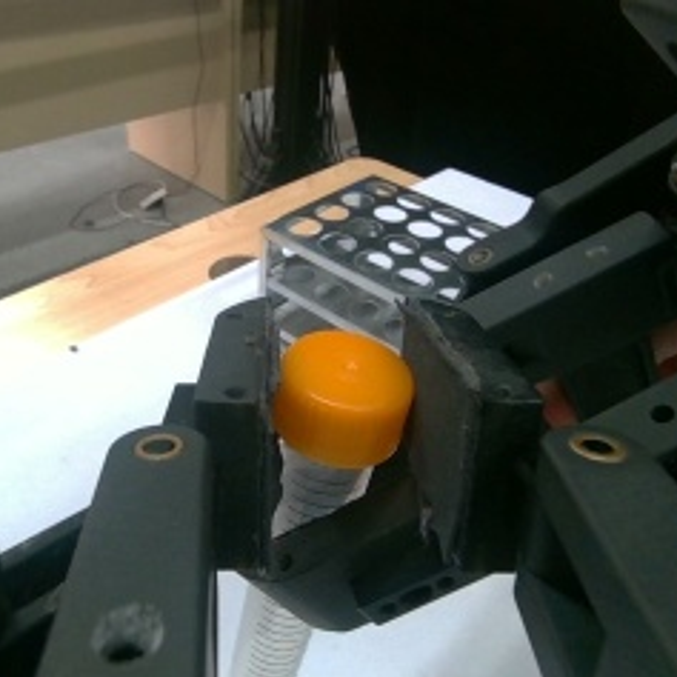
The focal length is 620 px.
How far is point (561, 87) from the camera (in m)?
1.038
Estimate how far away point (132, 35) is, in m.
1.474
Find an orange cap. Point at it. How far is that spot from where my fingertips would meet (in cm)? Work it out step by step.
Where the fingertips would meet: at (328, 353), depth ≈ 11.2 cm
Orange cap: at (344, 395), depth ≈ 9.0 cm
Forward = object depth - fingertip depth = 9.0 - 11.2 = -2.2 cm
Right of the fingertips ≈ 0.0 cm
Down from the fingertips ≈ 0.6 cm
Total distance = sqrt(forward^2 + right^2 + down^2) = sqrt((-2.2)^2 + 0.0^2 + 0.6^2) = 2.3 cm
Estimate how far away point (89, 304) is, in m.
0.430
